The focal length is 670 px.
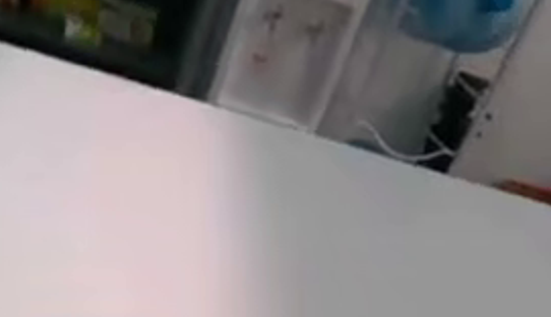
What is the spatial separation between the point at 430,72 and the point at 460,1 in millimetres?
544

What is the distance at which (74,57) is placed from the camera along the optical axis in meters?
1.637

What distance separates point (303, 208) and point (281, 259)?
0.088m

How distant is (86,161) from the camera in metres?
0.486

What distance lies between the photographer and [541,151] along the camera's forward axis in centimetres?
232.4

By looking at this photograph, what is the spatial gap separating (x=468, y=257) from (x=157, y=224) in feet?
0.919

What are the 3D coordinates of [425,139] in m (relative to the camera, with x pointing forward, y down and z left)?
(2.176, -0.062, -0.492)

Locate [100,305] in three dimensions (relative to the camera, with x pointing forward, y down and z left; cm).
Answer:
(35.9, 7.9, 9.4)

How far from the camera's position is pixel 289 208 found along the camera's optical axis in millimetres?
536

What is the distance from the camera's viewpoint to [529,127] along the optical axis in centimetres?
227.1

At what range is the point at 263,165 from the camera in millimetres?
589

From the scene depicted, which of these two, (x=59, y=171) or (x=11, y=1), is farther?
(x=11, y=1)

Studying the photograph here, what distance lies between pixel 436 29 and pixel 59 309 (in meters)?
1.468

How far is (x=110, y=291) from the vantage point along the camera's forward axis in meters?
0.372

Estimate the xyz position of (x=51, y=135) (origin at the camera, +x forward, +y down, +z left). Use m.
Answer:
(0.504, -0.017, 0.167)

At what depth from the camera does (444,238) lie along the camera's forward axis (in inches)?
23.25

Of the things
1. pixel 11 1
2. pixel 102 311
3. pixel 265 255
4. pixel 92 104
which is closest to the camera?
pixel 102 311

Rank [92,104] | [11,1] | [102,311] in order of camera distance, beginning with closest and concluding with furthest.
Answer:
[102,311]
[92,104]
[11,1]

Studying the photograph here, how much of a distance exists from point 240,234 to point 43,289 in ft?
0.515

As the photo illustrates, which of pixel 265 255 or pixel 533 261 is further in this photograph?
pixel 533 261

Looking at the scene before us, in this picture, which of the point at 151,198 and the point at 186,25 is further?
the point at 186,25

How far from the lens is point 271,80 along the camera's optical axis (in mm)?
1681

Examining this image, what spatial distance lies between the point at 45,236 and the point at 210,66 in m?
1.312
